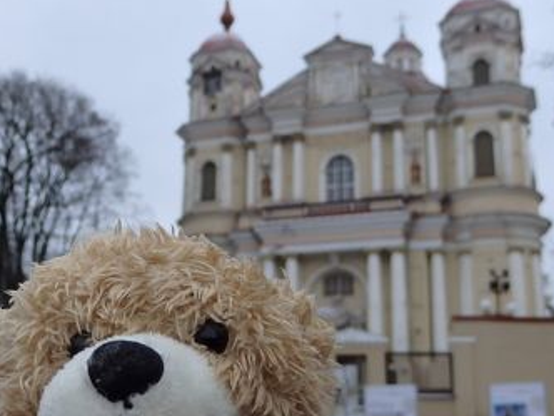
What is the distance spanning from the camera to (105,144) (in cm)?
2726

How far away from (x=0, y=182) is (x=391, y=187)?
16059 mm

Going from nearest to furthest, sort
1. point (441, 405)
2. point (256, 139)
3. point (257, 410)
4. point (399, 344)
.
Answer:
point (257, 410) → point (441, 405) → point (399, 344) → point (256, 139)

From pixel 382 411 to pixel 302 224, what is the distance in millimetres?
19113

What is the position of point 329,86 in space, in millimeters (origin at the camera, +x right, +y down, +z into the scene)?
(2403, -5595, 33241)

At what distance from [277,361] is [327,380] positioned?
200 millimetres

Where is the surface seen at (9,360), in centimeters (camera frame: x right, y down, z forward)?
(-60, 34, 155)

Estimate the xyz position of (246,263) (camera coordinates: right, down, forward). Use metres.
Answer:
(-0.08, 0.14, 1.77)

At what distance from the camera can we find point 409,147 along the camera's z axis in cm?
3152

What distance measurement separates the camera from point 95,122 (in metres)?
27.1

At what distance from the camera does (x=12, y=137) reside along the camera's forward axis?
25.5 m

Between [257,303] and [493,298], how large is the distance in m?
28.0

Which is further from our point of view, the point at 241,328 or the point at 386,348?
the point at 386,348

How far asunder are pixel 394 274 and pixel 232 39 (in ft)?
50.2

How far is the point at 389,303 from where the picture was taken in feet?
93.9

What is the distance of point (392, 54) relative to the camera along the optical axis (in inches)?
1886

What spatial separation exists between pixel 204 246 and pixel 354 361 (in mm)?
23045

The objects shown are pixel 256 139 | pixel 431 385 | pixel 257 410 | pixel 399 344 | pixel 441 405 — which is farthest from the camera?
pixel 256 139

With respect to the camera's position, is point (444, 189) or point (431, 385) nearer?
point (431, 385)

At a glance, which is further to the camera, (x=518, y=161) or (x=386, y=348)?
(x=518, y=161)

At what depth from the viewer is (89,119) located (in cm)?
2685

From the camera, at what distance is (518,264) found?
28519 mm

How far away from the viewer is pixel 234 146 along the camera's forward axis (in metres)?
34.0
